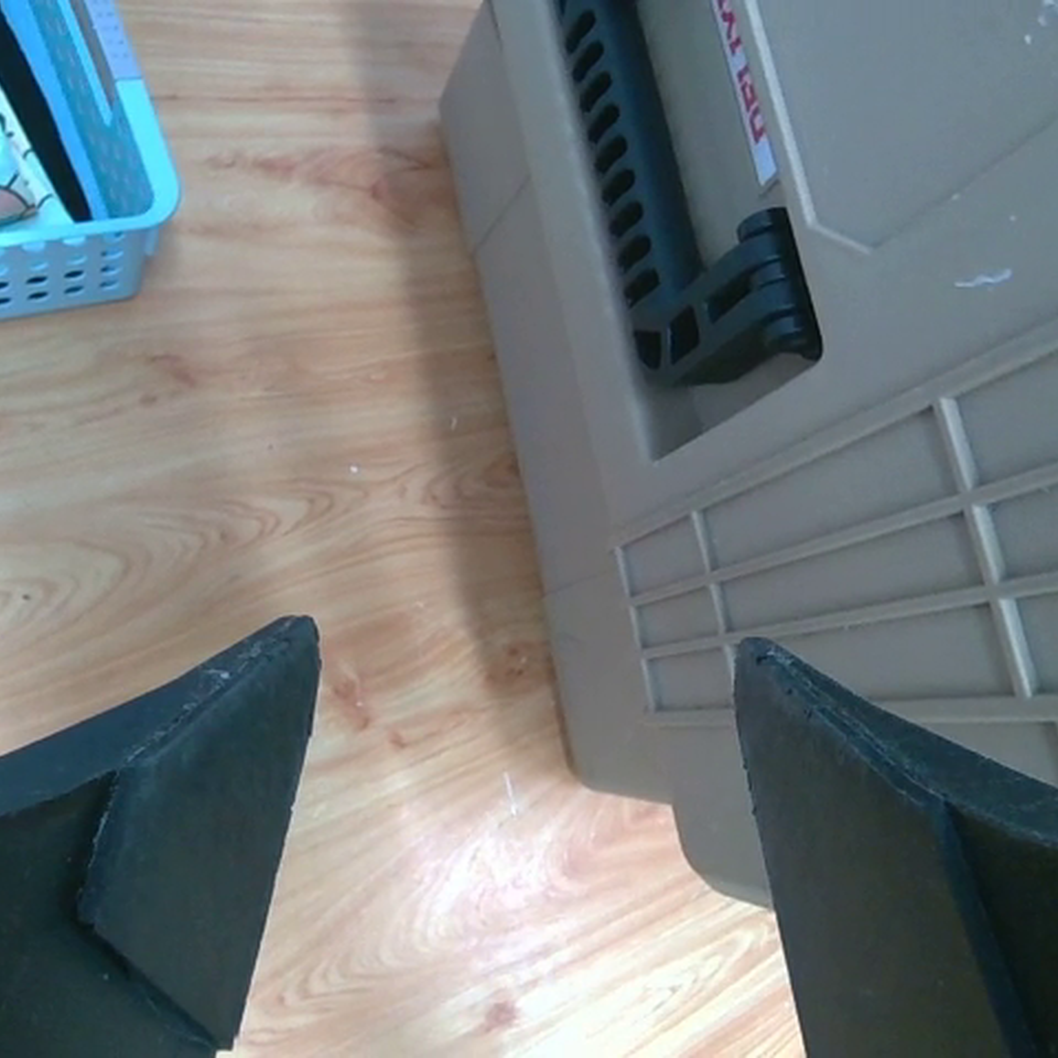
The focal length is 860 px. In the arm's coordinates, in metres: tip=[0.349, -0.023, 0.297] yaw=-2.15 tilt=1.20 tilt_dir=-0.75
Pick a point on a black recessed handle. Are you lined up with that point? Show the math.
Black recessed handle: pixel (710, 320)
Where the gripper would land if lowered straight down: (276, 732)
Offset right in the picture ≈ 0.054 m
Offset up in the picture ≈ 0.084 m
Picture right, in the arm's axes = (cos(yaw), sin(yaw)) = (cos(-2.15), sin(-2.15)) = (-0.547, -0.837)
Picture up, in the arm's axes = (-sin(yaw), cos(yaw)) = (0.837, -0.547)
Move = offset right · picture right + offset up · picture up = 0.054 · (-0.547, -0.837) + 0.084 · (0.837, -0.547) = (0.041, -0.091) m
Target = tip + move = (0.349, -0.023) + (0.041, -0.091) = (0.390, -0.114) m
Length of the move = √(0.041² + (-0.091)²) = 0.100 m
Lined up (within 0.02 m)? 0.100 ≥ 0.02, so no
